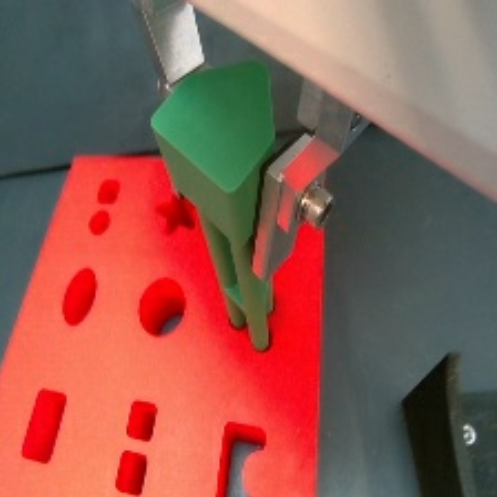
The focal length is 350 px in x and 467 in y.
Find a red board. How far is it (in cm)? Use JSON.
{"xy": [100, 429], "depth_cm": 23.1}
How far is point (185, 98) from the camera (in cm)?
12.2
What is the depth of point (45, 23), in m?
0.35
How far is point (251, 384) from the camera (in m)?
0.23
